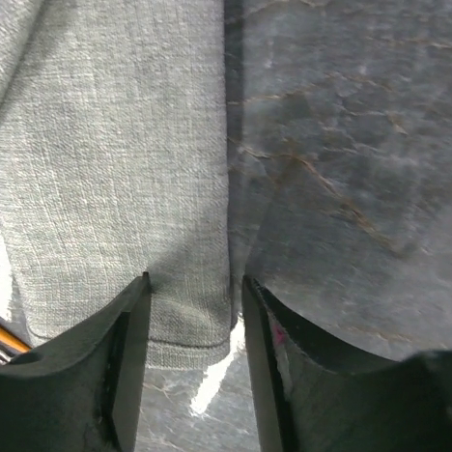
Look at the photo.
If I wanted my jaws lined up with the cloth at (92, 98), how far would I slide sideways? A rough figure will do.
Left by 3 cm
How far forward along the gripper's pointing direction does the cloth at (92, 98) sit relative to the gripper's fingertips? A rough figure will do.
4 cm
